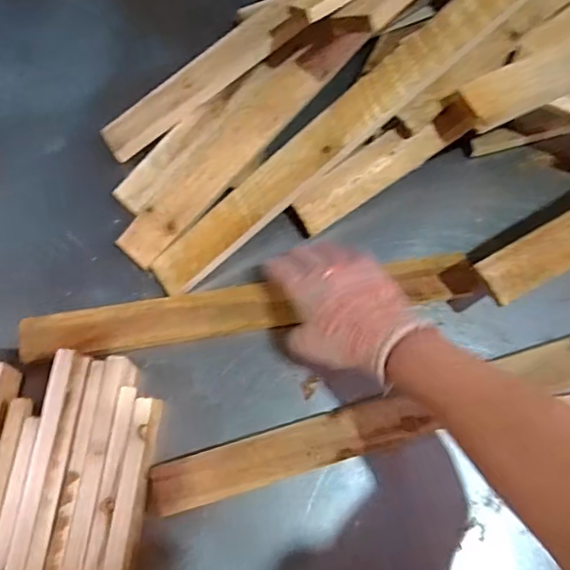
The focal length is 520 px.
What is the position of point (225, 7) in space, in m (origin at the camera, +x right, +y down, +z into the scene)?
(-0.086, -0.393, 0.750)

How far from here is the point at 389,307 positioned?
451mm

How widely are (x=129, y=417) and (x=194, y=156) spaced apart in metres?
0.313

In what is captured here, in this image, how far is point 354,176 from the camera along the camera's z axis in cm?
59.4

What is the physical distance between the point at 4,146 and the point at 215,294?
1.164 ft

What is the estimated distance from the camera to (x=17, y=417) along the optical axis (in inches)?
18.92

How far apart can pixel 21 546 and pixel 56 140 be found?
47.7 centimetres

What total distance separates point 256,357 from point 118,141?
12.22 inches

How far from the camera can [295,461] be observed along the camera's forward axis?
0.505 m

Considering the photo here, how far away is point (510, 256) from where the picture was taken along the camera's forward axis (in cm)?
54.7

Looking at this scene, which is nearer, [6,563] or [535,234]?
[6,563]

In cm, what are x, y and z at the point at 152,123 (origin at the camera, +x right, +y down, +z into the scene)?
(-16.1, -19.3, 62.5)

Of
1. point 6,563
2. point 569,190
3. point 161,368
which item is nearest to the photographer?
point 6,563

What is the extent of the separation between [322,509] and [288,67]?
49.5 cm

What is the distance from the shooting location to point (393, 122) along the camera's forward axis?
60.4 centimetres

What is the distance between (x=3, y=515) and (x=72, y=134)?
459mm

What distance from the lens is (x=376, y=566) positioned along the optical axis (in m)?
0.521

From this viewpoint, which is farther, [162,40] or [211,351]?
[162,40]

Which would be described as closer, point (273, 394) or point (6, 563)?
point (6, 563)

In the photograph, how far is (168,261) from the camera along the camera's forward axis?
57.2 cm

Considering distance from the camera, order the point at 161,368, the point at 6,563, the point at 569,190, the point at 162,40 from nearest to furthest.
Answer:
the point at 6,563
the point at 161,368
the point at 569,190
the point at 162,40

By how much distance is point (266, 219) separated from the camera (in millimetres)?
567

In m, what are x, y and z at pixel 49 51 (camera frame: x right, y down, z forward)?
(-0.326, -0.322, 0.714)
